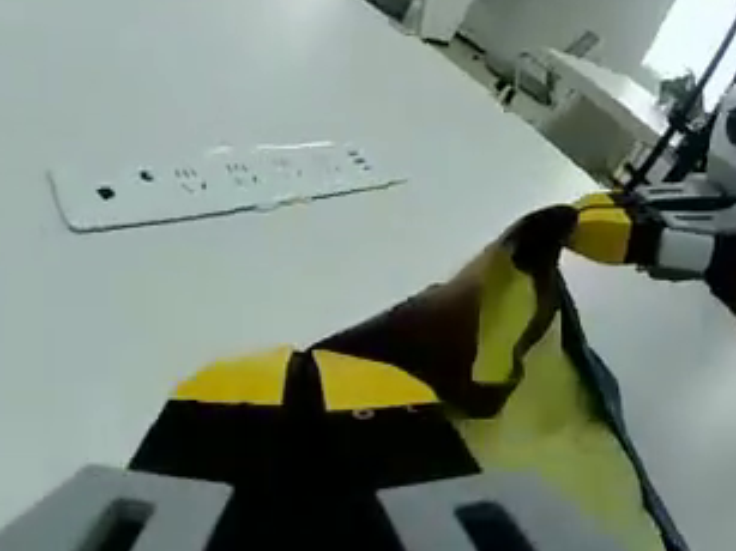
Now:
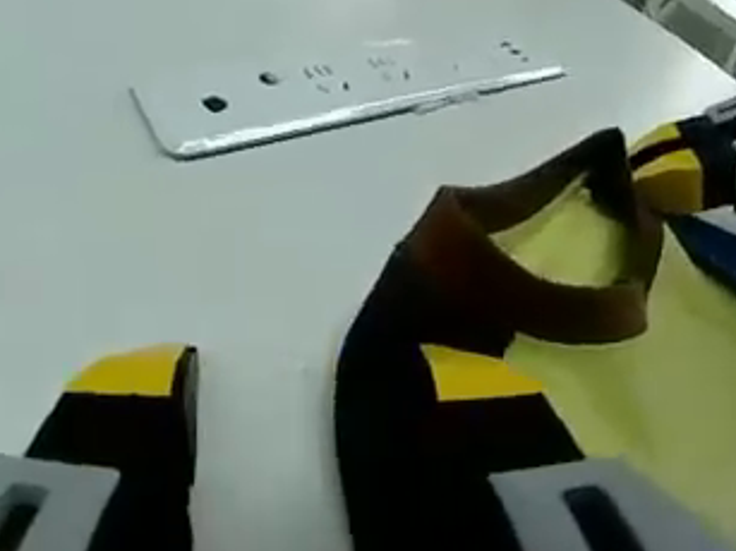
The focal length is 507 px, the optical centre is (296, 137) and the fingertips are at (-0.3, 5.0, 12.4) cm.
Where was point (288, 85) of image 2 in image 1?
[161, 182]
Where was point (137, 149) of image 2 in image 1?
[42, 219]
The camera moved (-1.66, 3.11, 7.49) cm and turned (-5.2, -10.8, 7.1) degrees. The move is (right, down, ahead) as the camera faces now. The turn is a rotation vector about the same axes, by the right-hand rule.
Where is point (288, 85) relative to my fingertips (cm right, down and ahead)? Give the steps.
Match in image 1: (161, 182)
Lens distortion: small
With the camera's turn undone = (161, 182) rotated by (5.2, 10.8, -7.1) degrees = (263, 145)
Parallax in y = 145 - 85 = 60 px
Pixels from centre = 145 - 137 = 8 px
Depth = (focal length * move down - pixels from centre * move ahead) / parallax = (507 * 3.11 - 8 * 7.49) / 60 = (1576.77 - 59.92) / 60 = 1516.85 / 60 = 25.3 cm
Right of the camera = (x - centre x) * depth / focal length = (288 - 296) * 25.3 / 507 = -0.4 cm
Down from the camera = (y - centre y) * depth / focal length = (85 - 137) * 25.3 / 507 = -2.6 cm
Offset = (right, down, depth) - fingertips = (-0.4, -2.6, 25.3) - (-0.3, 5.0, 12.4) = (-0.1, -7.6, 12.9) cm
If I closed now, would that point be between the fingertips? no
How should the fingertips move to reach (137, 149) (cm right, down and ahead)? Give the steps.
Match in image 1: (42, 219)
Lens distortion: too large to triangulate
Depth ~ 19.7 cm
Right of the camera ~ -6.4 cm
Down from the camera ~ 0.5 cm
Offset = (right, down, depth) - fingertips = (-6.4, 0.5, 19.7) - (-0.3, 5.0, 12.4) = (-6.1, -4.5, 7.3) cm
If I closed now, would that point be between the fingertips? no
